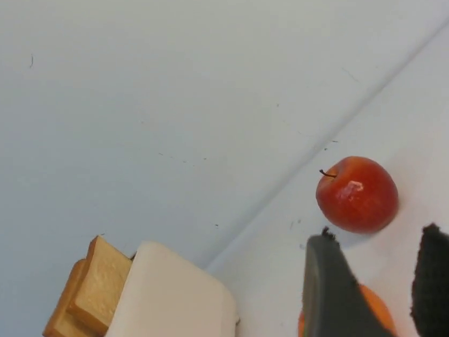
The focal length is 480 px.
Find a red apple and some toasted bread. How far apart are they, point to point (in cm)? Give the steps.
Red apple: pixel (356, 194), depth ≈ 50.1 cm
Toasted bread: pixel (100, 286), depth ≈ 54.5 cm
Difference across the image ≈ 29.1 cm
Depth difference = 54.5 - 50.1 = 4.4 cm
Straight-line distance = sqrt(difference across the image^2 + depth difference^2) = sqrt(29.1^2 + 4.4^2) = 29.4 cm
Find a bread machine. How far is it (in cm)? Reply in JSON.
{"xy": [170, 294], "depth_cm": 58.4}
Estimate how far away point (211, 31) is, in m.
0.750
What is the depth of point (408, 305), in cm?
42.3
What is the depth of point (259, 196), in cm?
85.4
